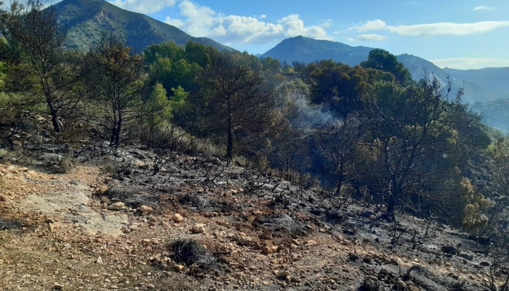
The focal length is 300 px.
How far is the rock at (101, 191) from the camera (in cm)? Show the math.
Edge pixels: (94, 190), (108, 190)
Physical size ≈ 30.7 cm
Apparent size = 108 − 94 = 14 px
Distance from the camera = focal length × physical size / apparent size = 300 × 30.7 / 14 = 657.9 cm
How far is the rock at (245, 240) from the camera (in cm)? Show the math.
Edge pixels: (237, 240), (252, 240)
Physical size ≈ 27.0 cm
Apparent size = 252 − 237 = 15 px
Distance from the camera = focal length × physical size / apparent size = 300 × 27.0 / 15 = 540.0 cm
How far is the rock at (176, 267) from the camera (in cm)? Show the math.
Edge pixels: (168, 265), (184, 268)
Physical size ≈ 23.0 cm
Apparent size = √((184 − 168)² + (268 − 265)²) = 16 px
Distance from the camera = focal length × physical size / apparent size = 300 × 23.0 / 16 = 431.2 cm
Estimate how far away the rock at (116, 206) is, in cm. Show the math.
Edge pixels: (107, 207), (125, 205)
Physical size ≈ 36.4 cm
Apparent size = √((125 − 107)² + (207 − 205)²) = 18 px
Distance from the camera = focal length × physical size / apparent size = 300 × 36.4 / 18 = 606.7 cm
